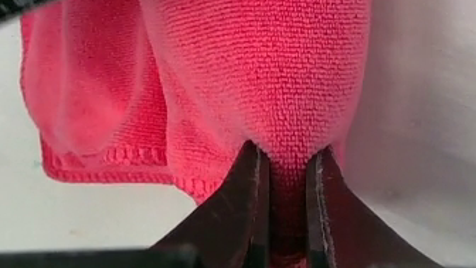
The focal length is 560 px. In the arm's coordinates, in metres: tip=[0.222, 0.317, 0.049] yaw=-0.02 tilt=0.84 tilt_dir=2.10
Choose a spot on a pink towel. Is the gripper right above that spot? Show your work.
Pink towel: pixel (216, 46)
Going straight down, the gripper lands at: (348, 126)
Offset right in the picture ≈ -0.008 m
Offset up in the picture ≈ 0.031 m
Picture right, in the arm's axes = (cos(yaw), sin(yaw)) = (cos(-0.02), sin(-0.02)) = (1.000, -0.020)
Picture up, in the arm's axes = (-sin(yaw), cos(yaw)) = (0.020, 1.000)
Move = offset right × picture right + offset up × picture up = -0.008 × (1.000, -0.020) + 0.031 × (0.020, 1.000) = (-0.007, 0.031) m
Target = tip + move = (0.222, 0.317) + (-0.007, 0.031) = (0.215, 0.348) m
Distance to move = √((-0.007)² + 0.031²) = 0.032 m
Lined up (within 0.02 m)? 0.032 ≥ 0.02, so no
